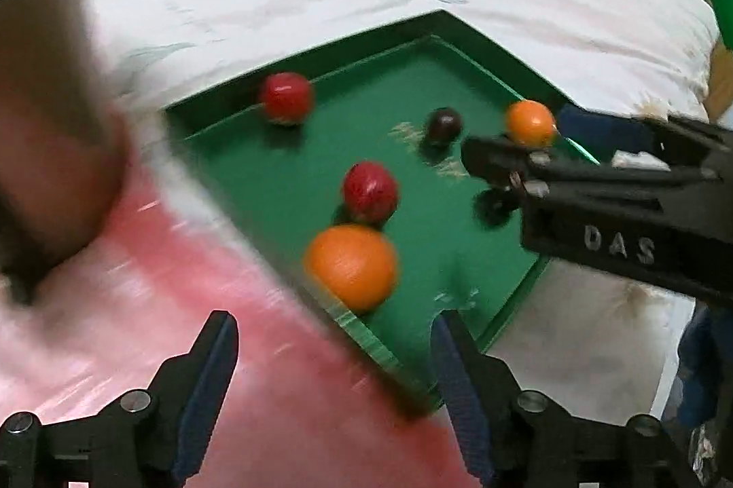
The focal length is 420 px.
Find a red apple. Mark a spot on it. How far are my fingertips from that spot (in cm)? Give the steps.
Where the fingertips would meet: pixel (330, 320), depth ≈ 13.1 cm
Red apple: pixel (371, 193), depth ≈ 21.6 cm
Forward = object depth - fingertip depth = 21.6 - 13.1 = 8.5 cm
Right of the fingertips ≈ 2.1 cm
Down from the fingertips ≈ -4.4 cm
Total distance = √(forward² + right² + down²) = √(8.5² + 2.1² + (-4.4)²) = 9.8 cm
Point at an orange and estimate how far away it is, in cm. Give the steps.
Pixel: (353, 261)
Edge pixels: (321, 232), (390, 292)
Span in pixels = √((390 - 321)² + (292 - 232)²) = 91 px
Physical span ≈ 4.3 cm
Depth = focal length × physical span / span in pixels = 420 × 4.3 / 91 = 19.8 cm
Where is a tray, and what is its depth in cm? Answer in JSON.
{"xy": [380, 80], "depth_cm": 32.8}
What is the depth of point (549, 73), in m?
0.387
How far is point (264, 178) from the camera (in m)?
0.250
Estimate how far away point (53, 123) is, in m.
0.155
